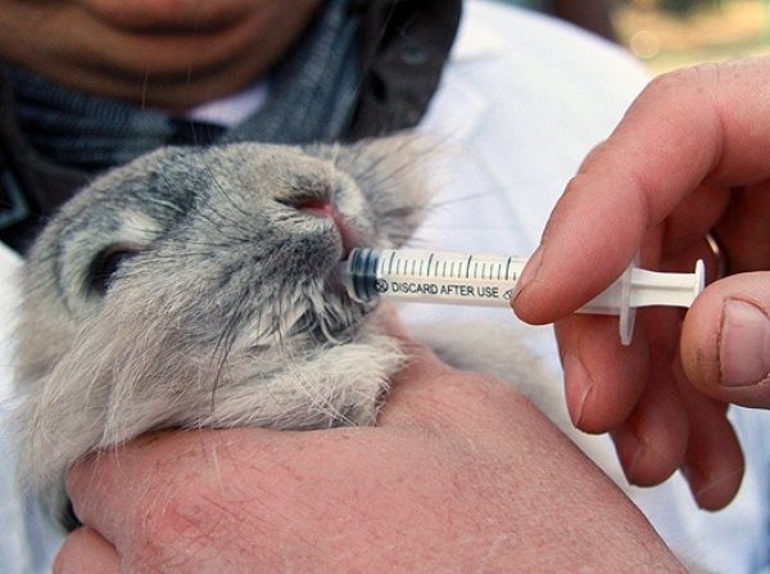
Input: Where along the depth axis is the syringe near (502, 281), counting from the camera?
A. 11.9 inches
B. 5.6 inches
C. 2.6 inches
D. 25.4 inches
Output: A
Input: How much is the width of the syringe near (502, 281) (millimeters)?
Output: 11 millimeters
